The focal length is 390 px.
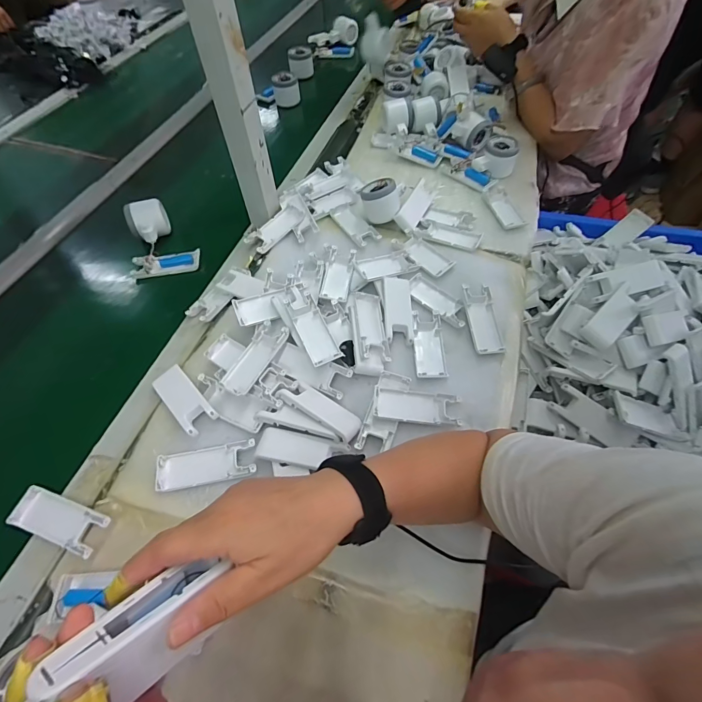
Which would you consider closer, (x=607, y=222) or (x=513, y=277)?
(x=513, y=277)

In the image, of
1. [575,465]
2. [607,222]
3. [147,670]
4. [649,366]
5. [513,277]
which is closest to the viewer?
[147,670]

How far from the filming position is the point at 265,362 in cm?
47.9

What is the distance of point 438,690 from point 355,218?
603mm

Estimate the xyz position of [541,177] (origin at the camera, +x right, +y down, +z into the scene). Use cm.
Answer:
(42.1, -38.5, 84.8)

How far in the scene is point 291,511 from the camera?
0.25m

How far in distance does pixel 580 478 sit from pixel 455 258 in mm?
401

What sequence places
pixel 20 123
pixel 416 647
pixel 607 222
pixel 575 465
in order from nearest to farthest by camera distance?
pixel 575 465 → pixel 416 647 → pixel 607 222 → pixel 20 123

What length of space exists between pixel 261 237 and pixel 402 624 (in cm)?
54.0

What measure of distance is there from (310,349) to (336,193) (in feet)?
1.08

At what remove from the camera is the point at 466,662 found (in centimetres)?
34.6

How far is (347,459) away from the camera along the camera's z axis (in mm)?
300

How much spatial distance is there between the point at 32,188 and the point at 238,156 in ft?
1.74

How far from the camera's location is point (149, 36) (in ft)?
3.52

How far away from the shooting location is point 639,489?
0.21 m

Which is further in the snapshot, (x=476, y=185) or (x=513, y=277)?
(x=476, y=185)

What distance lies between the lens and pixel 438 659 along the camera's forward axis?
346 millimetres

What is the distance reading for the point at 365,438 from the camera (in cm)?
44.6

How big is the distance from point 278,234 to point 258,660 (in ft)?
1.76

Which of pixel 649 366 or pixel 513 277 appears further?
pixel 513 277

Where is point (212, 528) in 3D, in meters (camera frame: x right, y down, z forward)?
(-0.084, 0.107, 0.235)

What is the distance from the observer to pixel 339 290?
0.57 meters

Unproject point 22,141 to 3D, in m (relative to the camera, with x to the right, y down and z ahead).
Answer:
(-0.698, -0.446, 0.824)
